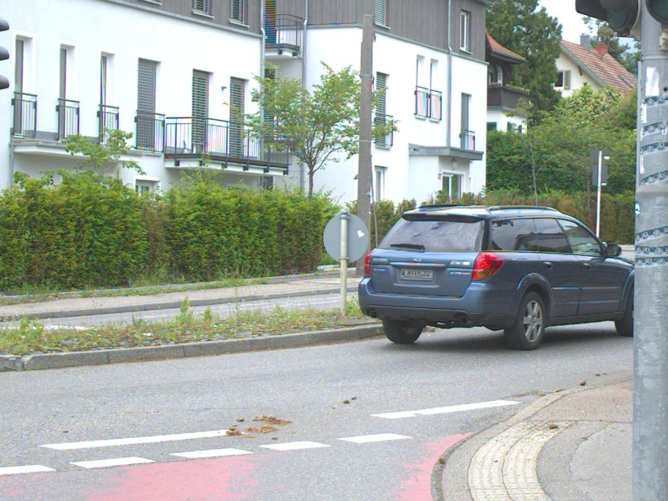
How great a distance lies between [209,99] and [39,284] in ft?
61.8

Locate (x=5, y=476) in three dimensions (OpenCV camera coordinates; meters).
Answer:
(-1.86, 1.27, 10.66)

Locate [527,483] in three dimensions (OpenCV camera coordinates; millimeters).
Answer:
(1104, 1322, 10706)

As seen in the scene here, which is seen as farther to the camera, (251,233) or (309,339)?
(251,233)

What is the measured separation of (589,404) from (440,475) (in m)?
3.15

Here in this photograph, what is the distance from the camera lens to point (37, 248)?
107ft

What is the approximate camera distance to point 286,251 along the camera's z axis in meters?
38.8

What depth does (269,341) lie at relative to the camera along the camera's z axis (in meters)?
19.3

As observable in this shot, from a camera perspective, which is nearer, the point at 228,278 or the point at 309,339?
the point at 309,339

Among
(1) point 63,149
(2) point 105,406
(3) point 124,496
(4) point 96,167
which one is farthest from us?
(1) point 63,149

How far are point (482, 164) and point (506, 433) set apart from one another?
2059 inches

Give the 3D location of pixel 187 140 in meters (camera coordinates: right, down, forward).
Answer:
(-3.84, -2.86, 49.29)

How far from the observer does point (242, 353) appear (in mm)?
18903

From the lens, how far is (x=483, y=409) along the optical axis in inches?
566

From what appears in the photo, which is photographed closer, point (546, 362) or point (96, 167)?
point (546, 362)

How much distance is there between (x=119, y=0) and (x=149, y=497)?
3712cm

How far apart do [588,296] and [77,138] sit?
26.2 meters

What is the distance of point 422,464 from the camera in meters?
11.6

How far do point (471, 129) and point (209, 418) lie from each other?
53.6 m

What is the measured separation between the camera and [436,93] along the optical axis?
6404 centimetres

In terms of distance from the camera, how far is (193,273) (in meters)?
36.2

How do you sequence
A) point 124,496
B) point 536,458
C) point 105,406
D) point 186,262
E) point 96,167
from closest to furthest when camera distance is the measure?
point 124,496 < point 536,458 < point 105,406 < point 186,262 < point 96,167

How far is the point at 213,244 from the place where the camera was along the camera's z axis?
120ft
